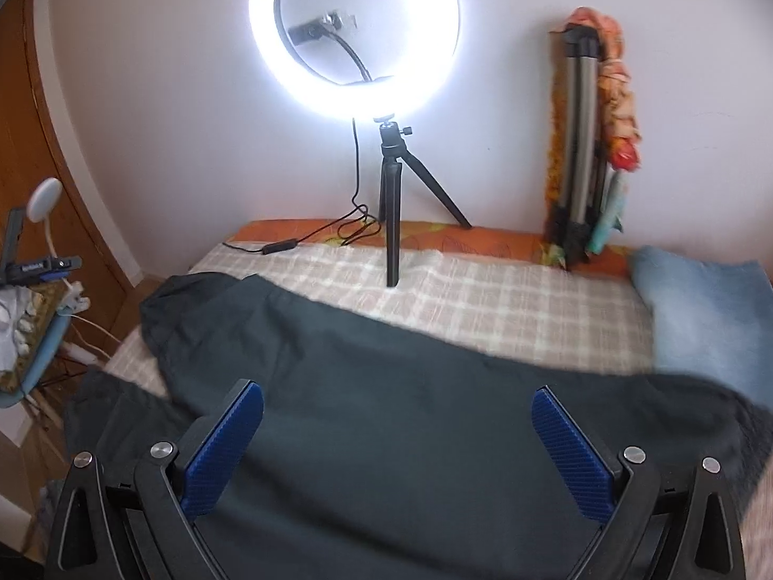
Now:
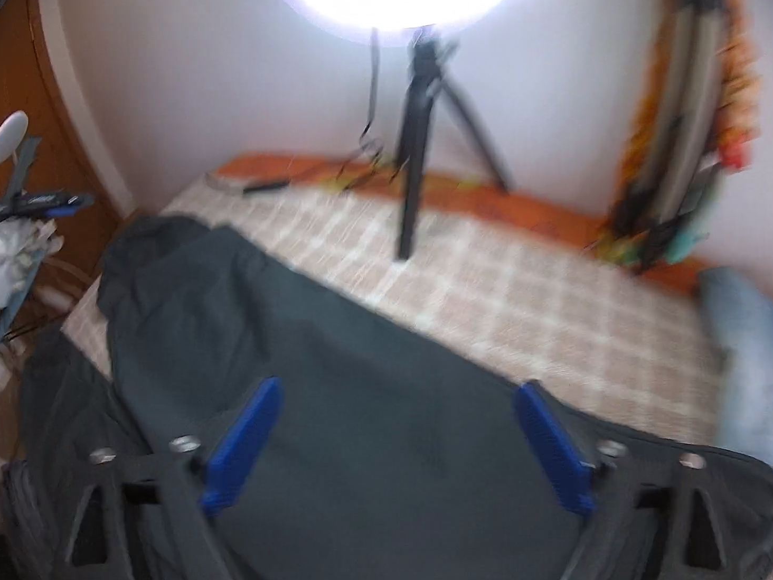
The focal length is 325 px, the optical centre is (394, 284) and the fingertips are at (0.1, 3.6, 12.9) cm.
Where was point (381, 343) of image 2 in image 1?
[384, 337]
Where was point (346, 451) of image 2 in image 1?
[368, 408]
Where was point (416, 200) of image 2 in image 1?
[398, 242]
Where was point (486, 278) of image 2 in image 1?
[453, 289]
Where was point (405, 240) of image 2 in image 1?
[392, 270]
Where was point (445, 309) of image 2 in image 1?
[425, 313]
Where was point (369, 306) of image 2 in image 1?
[373, 317]
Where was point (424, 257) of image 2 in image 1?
[408, 281]
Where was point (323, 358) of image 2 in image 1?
[344, 352]
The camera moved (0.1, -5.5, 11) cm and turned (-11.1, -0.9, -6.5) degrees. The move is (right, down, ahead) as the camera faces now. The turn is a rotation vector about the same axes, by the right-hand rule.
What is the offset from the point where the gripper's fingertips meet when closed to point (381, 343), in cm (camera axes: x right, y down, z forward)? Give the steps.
Same point in image 1: (384, 337)
Lens distortion: small
Without the rotation = (384, 337) rotated by (11.1, 0.9, 6.5) degrees = (387, 273)
Shift in y = 273 - 343 = -70 px
Pixels from centre = 273 - 284 = -11 px
Depth = (focal length * move down - pixels from centre * move ahead) / shift = (325 * (-5.5) - (-11) * 11) / (-70) = (-1787.5 - (-121)) / (-70) = -1666.5 / (-70) = 23.8 cm
Right of the camera = (x - centre x) * depth / focal length = (381 - 394) * 23.8 / 325 = -1.0 cm
Down from the camera = (y - centre y) * depth / focal length = (343 - 284) * 23.8 / 325 = 4.3 cm
Offset = (right, down, depth) - fingertips = (-1.0, 4.3, 23.8) - (0.1, 3.6, 12.9) = (-1.1, 0.7, 10.9) cm
Would the fingertips close on that exact spot? no
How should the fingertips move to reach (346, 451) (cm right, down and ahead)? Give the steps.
Same point in image 1: (368, 408)
Lens distortion: too large to triangulate
Estimated depth ≈ 19.2 cm
Right of the camera ≈ -3.2 cm
Down from the camera ≈ 11.0 cm
Offset = (right, down, depth) - fingertips = (-3.2, 11.0, 19.2) - (0.1, 3.6, 12.9) = (-3.3, 7.4, 6.3) cm
Would the fingertips close on that exact spot? no
